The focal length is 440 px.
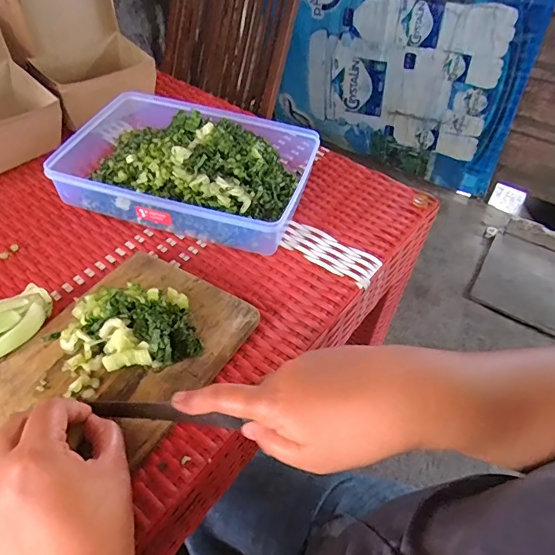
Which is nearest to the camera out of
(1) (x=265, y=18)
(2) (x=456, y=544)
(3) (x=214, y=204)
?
(2) (x=456, y=544)

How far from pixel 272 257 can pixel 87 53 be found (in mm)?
411

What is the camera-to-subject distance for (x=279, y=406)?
27.9cm

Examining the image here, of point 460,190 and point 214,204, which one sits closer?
point 214,204

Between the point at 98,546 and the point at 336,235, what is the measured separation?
36.7 centimetres

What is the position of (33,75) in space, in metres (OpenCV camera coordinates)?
(-0.309, -0.256, 0.557)

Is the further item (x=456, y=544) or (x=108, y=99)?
(x=108, y=99)

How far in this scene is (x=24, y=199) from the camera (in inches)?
20.12

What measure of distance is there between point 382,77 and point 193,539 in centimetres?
154.0

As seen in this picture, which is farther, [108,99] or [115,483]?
[108,99]

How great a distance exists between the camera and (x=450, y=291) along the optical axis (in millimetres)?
1439

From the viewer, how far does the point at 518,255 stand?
1578mm

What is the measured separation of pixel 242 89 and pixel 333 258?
100.8cm

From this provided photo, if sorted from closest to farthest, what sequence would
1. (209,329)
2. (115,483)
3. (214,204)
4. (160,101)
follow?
1. (115,483)
2. (209,329)
3. (214,204)
4. (160,101)

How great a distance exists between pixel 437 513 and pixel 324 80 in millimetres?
1627

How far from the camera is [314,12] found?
1.480 meters

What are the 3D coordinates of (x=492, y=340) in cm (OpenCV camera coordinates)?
(63.5, 18.5, 130.3)

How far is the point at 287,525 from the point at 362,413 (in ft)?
1.038

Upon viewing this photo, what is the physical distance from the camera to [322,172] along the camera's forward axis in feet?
1.899

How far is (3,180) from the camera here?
1.738 ft

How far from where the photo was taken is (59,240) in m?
0.477

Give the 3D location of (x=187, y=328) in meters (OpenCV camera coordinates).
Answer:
(-0.078, 0.044, 0.384)

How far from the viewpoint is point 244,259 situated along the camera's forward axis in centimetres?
47.2
